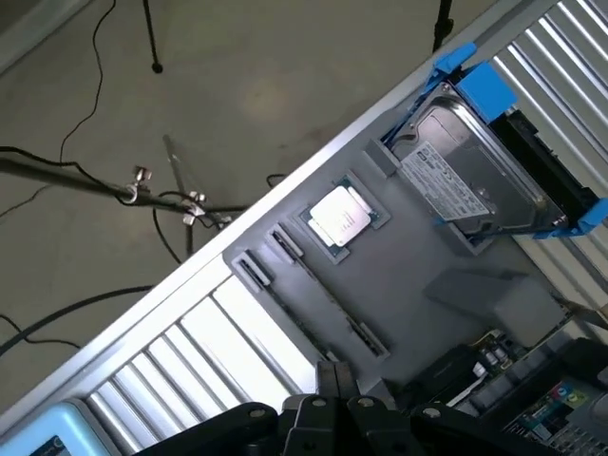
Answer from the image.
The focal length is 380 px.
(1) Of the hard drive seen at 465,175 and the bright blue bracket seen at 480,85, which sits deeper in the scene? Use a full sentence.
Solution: Of the hard drive seen at 465,175 and the bright blue bracket seen at 480,85, the one farther from the camera is the hard drive.
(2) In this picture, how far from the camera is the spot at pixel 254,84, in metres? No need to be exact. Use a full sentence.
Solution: Seen from the camera, the spot at pixel 254,84 lies at a depth of 1.22m.
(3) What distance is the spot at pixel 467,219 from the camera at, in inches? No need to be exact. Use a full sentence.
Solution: The camera is separated from the spot at pixel 467,219 by 11in.
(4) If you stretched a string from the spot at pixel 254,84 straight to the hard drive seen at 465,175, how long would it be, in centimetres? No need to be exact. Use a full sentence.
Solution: The direct distance between the spot at pixel 254,84 and the hard drive seen at 465,175 works out to 112cm.
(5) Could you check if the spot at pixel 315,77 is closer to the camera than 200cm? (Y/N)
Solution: Y.
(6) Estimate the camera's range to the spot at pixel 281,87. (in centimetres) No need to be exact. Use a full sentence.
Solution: The depth of the spot at pixel 281,87 is 122cm.
